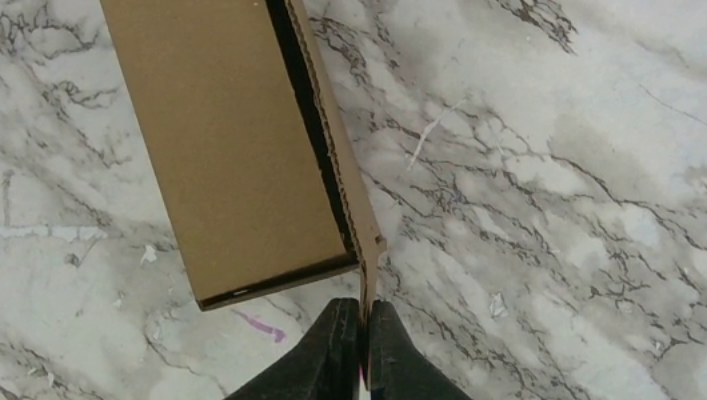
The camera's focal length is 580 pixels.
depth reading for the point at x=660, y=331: 24.4 cm
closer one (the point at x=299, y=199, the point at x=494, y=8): the point at x=299, y=199
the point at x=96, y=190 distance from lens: 27.5 cm
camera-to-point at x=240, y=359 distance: 26.5 cm
